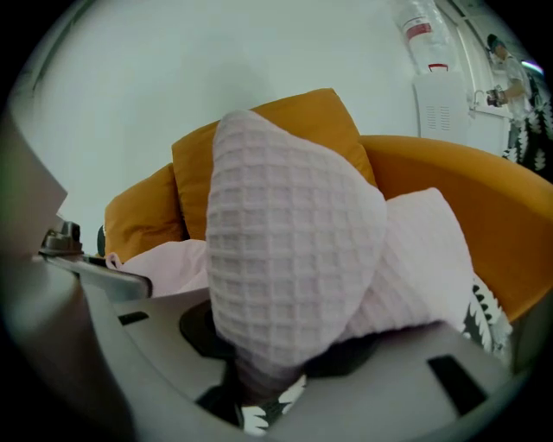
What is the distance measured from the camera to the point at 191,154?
0.282m

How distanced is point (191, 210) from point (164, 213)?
0.133 m

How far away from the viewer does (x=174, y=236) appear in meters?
0.335

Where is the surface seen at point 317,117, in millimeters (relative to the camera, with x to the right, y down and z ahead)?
(88, -226, 242)

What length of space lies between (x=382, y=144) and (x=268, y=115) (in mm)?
287

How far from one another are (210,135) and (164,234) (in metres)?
0.307

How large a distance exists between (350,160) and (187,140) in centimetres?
42.8

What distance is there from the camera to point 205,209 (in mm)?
281

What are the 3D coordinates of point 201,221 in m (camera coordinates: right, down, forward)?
(-0.184, 0.006, 0.289)

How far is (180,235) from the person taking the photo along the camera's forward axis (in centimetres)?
35.9

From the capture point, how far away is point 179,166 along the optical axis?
297mm

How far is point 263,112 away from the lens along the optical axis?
25.8 centimetres

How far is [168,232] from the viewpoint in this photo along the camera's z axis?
0.322 metres

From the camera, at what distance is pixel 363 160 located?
0.259 meters

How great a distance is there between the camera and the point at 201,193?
278 mm

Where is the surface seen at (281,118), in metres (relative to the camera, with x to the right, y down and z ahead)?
(0.007, -0.225, 0.250)
